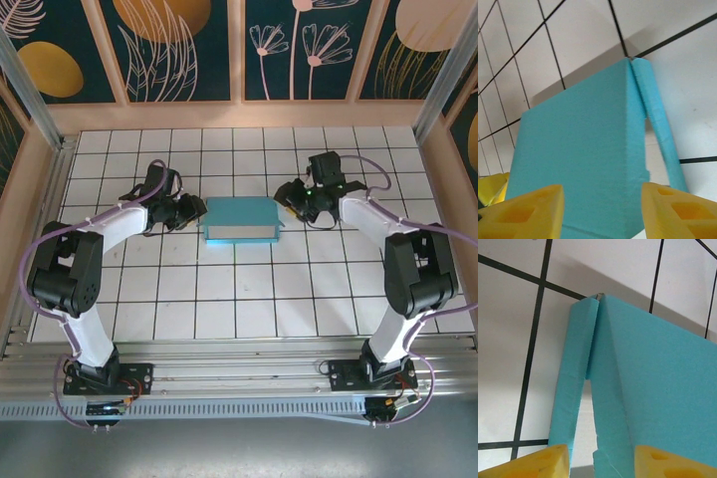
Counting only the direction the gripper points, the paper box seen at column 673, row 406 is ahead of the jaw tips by six centimetres.
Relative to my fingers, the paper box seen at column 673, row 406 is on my right.
